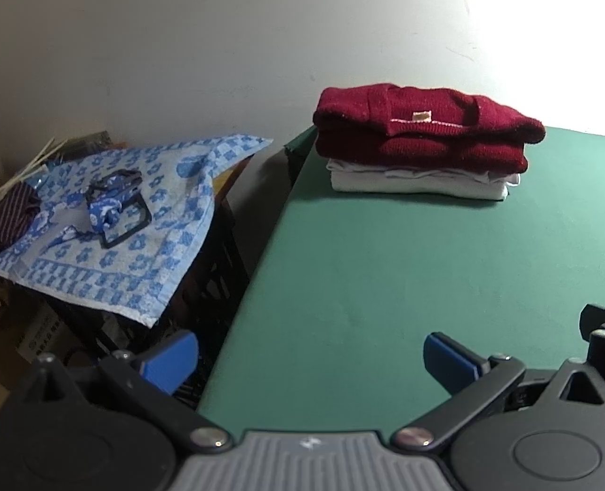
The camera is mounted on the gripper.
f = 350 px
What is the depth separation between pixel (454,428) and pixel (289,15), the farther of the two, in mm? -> Pixel (289,15) sits 500 millimetres further back.
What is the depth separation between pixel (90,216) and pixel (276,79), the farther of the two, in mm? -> Pixel (276,79) sits 174 millimetres further back.
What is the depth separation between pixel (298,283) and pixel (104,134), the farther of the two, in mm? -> Pixel (104,134) sits 472 millimetres further back.
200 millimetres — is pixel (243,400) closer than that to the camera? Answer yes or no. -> No.
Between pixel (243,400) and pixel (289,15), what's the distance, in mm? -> It's about 638 millimetres.
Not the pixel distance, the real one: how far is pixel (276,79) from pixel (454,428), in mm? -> I get 713 millimetres.
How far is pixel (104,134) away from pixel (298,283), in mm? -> Estimated: 800 millimetres.
